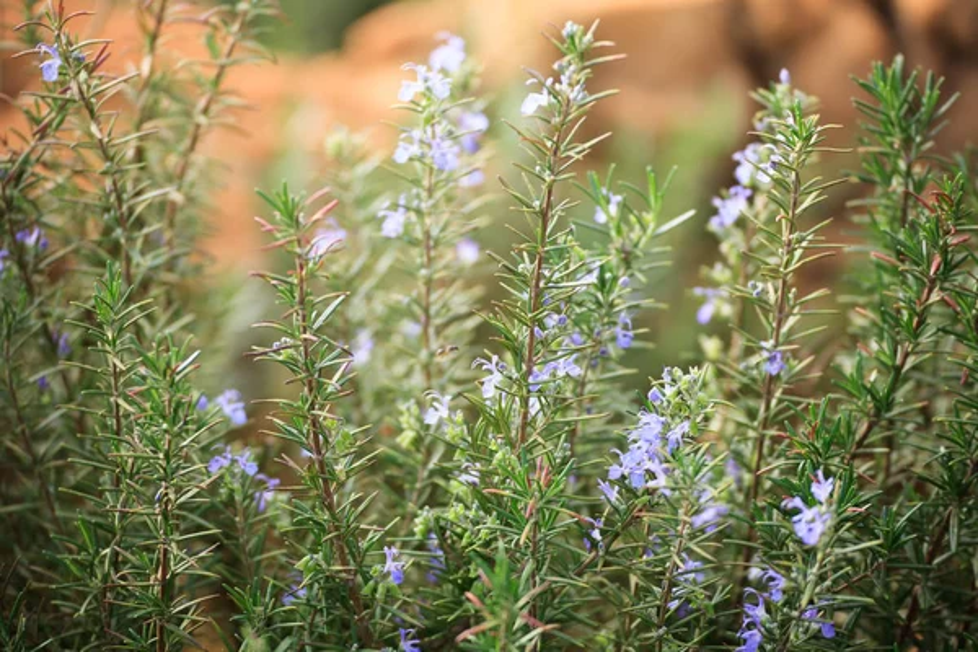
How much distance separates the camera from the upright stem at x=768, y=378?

62 cm.

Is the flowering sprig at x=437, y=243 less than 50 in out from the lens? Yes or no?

Yes.

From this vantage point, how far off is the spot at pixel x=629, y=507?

56 cm.

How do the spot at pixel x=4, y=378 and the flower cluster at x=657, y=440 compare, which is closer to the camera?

The flower cluster at x=657, y=440.

